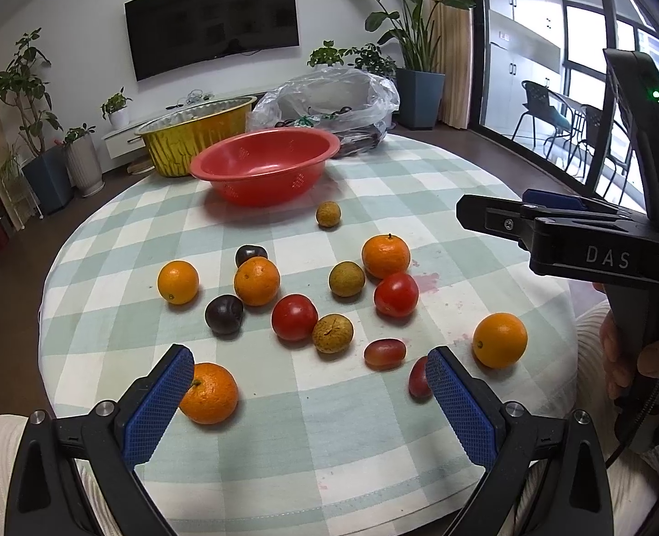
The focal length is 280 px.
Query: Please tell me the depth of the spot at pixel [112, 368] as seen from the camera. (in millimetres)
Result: About 166 millimetres.
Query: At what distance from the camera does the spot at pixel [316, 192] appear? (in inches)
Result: It's about 14.0 inches away.
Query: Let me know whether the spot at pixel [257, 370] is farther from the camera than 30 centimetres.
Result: Nope.
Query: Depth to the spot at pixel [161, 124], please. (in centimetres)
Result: Around 47.6 centimetres.
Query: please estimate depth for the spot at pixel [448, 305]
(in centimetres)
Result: The spot at pixel [448, 305] sits about 21.3 centimetres away.
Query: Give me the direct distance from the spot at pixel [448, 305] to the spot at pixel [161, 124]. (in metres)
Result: Looks like 0.630 metres.
